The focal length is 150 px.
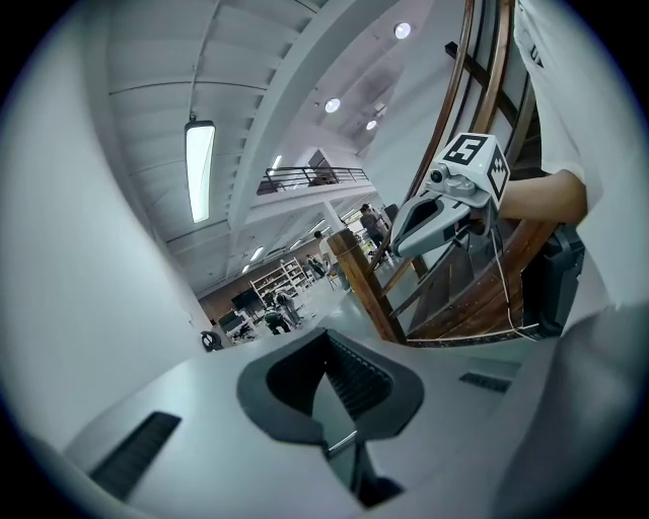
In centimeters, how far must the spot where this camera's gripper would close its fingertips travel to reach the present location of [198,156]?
128.1

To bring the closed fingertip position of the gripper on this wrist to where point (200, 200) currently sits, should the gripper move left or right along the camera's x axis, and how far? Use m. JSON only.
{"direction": "left", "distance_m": 1.152}

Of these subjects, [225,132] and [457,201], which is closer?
[457,201]

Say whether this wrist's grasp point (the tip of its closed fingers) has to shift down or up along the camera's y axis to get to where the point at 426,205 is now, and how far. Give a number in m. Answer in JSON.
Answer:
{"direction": "up", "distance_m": 0.128}

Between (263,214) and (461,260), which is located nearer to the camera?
(461,260)

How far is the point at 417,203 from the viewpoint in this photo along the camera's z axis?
0.670 ft

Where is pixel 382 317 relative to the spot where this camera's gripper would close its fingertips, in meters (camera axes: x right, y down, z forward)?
(0.461, 0.450, 1.037)

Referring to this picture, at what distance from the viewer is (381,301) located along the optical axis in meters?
1.151

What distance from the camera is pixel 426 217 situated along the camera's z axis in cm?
20.4

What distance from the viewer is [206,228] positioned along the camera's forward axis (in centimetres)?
221.9

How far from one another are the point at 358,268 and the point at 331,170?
526.9cm

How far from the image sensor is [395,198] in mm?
2048

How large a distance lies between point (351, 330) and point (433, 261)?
1637mm

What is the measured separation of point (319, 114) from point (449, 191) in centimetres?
611.3

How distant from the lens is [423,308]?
4.357 feet

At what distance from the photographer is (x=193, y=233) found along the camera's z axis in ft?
6.751

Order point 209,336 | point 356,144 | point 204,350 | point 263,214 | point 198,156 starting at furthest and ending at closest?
point 356,144, point 263,214, point 209,336, point 204,350, point 198,156

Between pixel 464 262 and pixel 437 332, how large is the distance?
0.671 metres

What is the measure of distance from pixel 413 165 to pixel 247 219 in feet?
9.235

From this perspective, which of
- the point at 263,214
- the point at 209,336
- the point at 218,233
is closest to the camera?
the point at 209,336

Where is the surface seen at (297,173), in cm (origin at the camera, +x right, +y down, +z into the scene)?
(-78.2, -235.5, 403.0)

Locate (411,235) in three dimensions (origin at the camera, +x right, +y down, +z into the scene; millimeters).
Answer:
(111, -26, 180)

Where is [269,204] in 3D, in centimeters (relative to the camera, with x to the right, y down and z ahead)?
(-116.8, -108.7, 301.0)

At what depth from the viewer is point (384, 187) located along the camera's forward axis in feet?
6.852

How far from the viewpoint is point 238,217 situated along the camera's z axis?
7.207 feet

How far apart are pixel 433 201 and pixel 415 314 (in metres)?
1.621

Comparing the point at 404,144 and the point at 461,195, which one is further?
the point at 404,144
